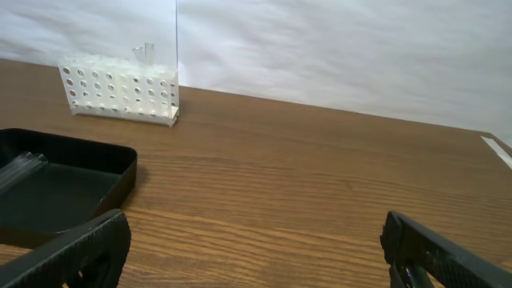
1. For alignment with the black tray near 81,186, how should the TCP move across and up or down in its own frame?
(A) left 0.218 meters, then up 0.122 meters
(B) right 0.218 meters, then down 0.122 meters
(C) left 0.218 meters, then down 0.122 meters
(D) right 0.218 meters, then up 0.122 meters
(C) left 0.218 meters, then down 0.122 meters
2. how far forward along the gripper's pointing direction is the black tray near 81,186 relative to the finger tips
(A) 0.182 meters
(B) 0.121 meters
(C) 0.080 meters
(A) 0.182 meters
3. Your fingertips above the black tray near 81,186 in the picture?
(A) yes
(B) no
(B) no
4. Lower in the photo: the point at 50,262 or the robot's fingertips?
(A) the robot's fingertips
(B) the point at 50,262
(B) the point at 50,262
